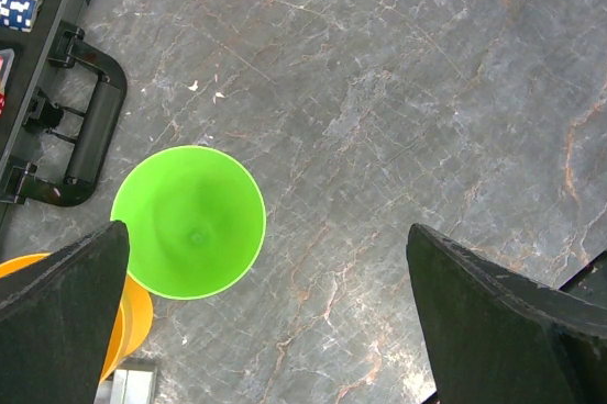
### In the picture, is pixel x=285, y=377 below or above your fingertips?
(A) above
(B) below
(B) below

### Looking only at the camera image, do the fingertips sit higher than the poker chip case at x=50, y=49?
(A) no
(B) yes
(A) no

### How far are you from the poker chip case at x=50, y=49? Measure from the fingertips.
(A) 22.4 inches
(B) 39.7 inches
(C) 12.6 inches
(C) 12.6 inches

